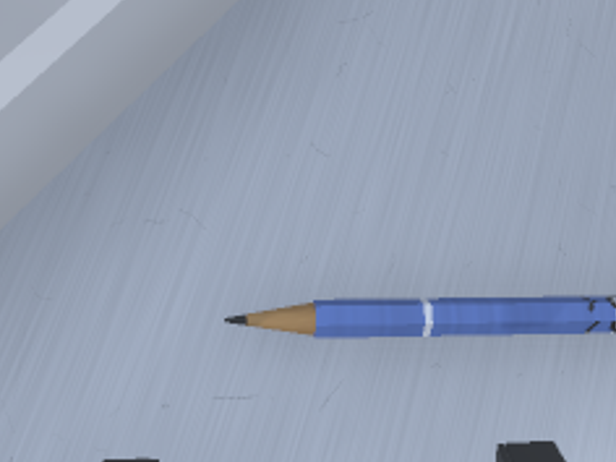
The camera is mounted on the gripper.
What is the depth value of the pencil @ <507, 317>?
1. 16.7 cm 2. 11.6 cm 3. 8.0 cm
1
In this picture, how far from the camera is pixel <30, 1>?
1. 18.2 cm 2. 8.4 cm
1
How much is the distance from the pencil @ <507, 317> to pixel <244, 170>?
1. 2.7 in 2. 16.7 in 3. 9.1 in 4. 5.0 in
1
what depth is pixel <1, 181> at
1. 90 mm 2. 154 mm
2
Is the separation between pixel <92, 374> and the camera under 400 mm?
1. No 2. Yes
2
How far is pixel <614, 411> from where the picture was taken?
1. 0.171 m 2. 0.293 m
1
